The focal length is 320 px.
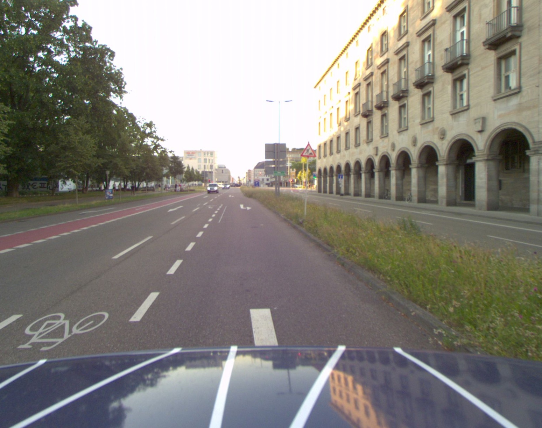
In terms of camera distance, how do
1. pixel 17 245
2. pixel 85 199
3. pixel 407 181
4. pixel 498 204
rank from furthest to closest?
pixel 407 181
pixel 85 199
pixel 498 204
pixel 17 245

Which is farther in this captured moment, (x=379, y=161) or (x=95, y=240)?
(x=379, y=161)

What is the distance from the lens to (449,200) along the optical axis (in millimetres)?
24014

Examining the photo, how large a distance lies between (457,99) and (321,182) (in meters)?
37.5

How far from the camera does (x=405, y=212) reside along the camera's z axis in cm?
2145

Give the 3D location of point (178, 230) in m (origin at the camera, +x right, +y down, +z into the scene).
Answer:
(-3.48, 0.59, 11.51)

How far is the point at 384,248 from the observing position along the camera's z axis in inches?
270

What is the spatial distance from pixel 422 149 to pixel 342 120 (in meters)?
20.6

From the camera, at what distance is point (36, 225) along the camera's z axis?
13.4m

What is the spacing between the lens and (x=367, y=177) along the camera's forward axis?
3820 cm

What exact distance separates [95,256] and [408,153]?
28.8 metres

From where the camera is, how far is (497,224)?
1573cm

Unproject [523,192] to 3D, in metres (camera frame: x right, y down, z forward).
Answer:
(15.76, -1.49, 22.31)

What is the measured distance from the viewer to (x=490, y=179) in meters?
20.2

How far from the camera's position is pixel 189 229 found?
39.1ft

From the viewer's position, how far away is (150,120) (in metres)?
58.5

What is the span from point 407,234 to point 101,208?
21309 mm

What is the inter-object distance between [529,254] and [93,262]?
10.6m

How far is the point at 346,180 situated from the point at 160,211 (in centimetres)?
3146

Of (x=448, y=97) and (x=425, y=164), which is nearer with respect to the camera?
(x=448, y=97)

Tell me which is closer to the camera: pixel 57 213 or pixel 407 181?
pixel 57 213

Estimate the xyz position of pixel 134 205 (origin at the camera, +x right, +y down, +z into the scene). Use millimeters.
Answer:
(-11934, -769, 26184)

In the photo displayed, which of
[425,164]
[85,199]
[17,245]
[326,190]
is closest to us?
[17,245]
